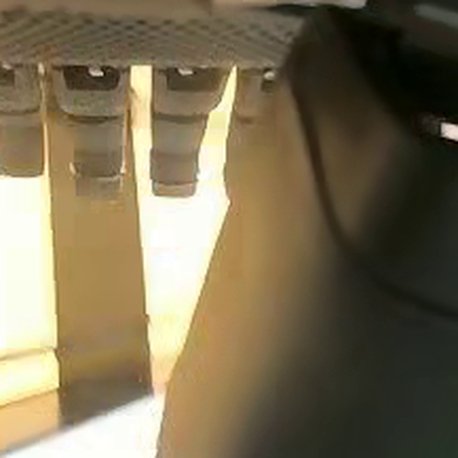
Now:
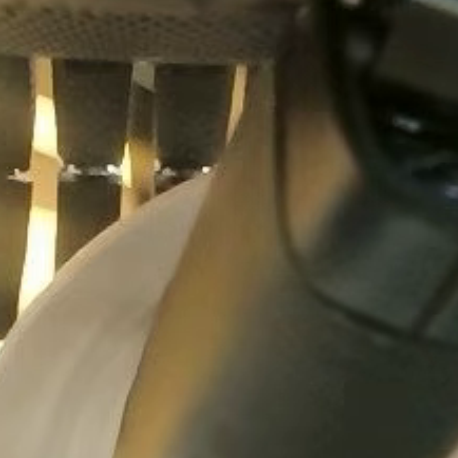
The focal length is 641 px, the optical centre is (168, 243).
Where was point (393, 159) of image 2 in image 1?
on the gripper
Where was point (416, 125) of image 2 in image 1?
on the gripper
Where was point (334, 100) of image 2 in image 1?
on the gripper
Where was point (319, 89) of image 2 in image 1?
on the gripper
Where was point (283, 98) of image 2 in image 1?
on the gripper
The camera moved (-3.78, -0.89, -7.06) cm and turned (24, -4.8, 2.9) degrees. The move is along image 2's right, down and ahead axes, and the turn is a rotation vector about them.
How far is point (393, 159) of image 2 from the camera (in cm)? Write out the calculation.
Match in image 1: it moves with the camera, so can't triangulate
Depth by eye: about 5.0 cm
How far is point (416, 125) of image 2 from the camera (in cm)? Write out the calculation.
Match in image 1: it moves with the camera, so can't triangulate
Depth by eye: about 5.4 cm
